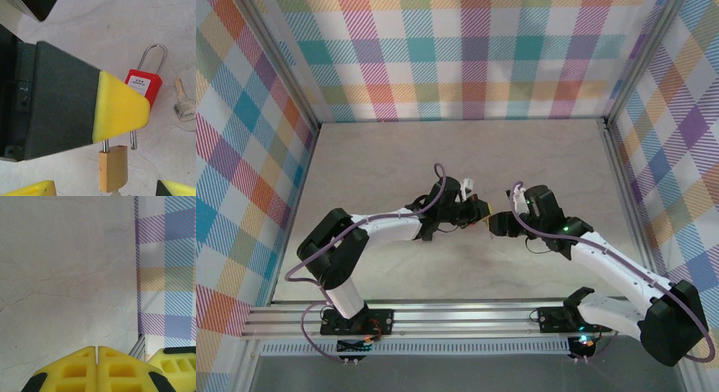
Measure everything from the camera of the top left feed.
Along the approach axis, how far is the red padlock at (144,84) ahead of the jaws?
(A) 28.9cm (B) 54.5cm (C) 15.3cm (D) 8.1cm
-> (C) 15.3cm
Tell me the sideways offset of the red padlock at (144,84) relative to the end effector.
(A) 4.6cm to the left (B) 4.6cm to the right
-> (B) 4.6cm to the right
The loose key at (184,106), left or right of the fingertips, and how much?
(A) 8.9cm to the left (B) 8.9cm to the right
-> (B) 8.9cm to the right
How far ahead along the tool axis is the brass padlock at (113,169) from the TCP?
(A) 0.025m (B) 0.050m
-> (A) 0.025m
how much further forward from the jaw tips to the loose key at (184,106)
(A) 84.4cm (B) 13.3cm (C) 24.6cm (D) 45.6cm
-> (B) 13.3cm
